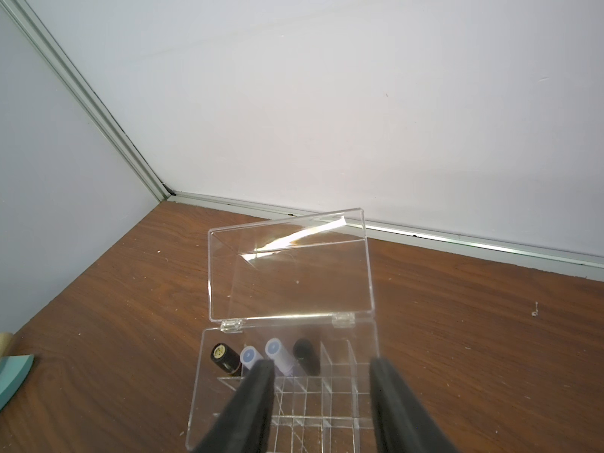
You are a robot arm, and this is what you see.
Taking depth into account, what's the distance between pixel column 122, row 217 and pixel column 411, row 239? Give it in inches.
=> 27.4 in.
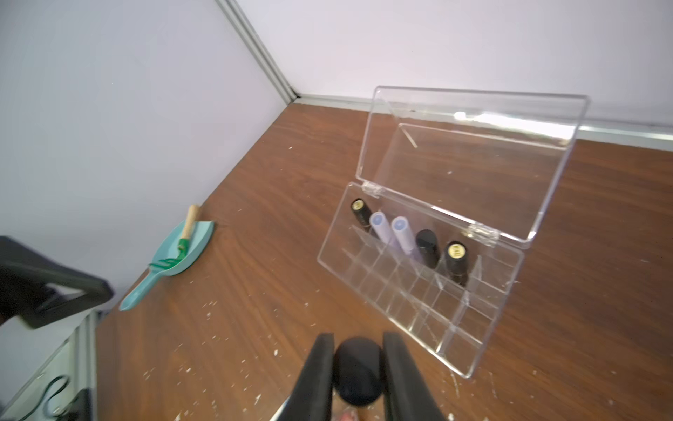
Taking depth into account, what's the distance between pixel column 263, row 216 and pixel column 214, row 303? Give it in inches.
=> 6.8 in.
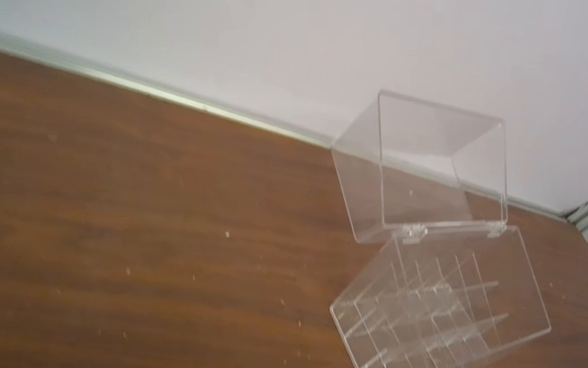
Taking depth into account, what's the distance between pixel column 377, row 58 and pixel column 320, row 326? Give it in inches.
=> 12.9 in.
